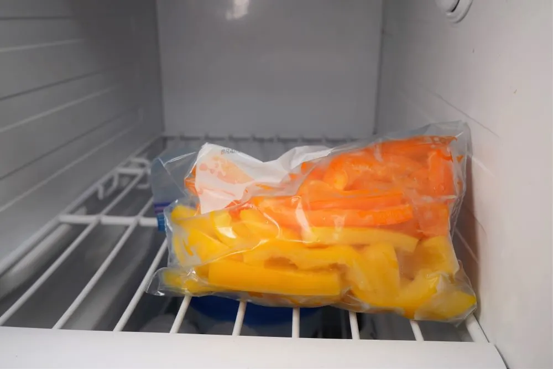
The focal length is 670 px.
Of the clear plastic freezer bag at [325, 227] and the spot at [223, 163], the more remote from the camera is the spot at [223, 163].
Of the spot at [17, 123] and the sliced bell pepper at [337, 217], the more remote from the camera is the spot at [17, 123].
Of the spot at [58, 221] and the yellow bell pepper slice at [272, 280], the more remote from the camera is the spot at [58, 221].
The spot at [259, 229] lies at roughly 0.407 metres from the camera.
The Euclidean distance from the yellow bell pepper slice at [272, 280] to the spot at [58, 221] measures 0.209 metres.
